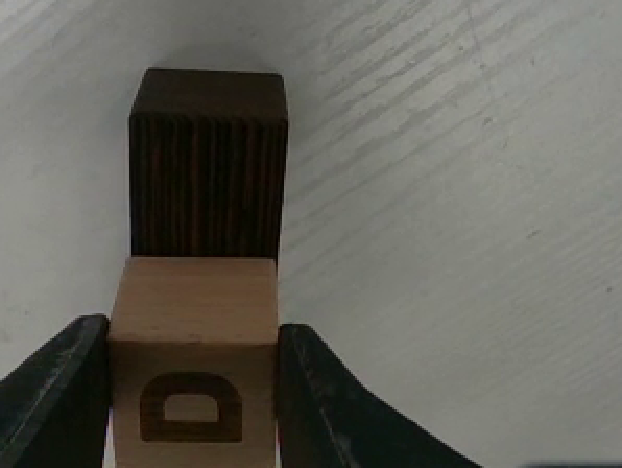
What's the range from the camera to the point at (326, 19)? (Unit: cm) Around 17.0 centimetres.
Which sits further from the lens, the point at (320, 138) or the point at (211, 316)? The point at (320, 138), by depth.
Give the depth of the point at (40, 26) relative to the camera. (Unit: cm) About 16.6 centimetres from the camera.
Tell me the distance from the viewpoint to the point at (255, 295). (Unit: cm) Depth: 15.2 centimetres.
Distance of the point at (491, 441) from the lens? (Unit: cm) Depth: 22.8 centimetres.
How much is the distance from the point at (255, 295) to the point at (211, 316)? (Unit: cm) Around 1.1 centimetres.
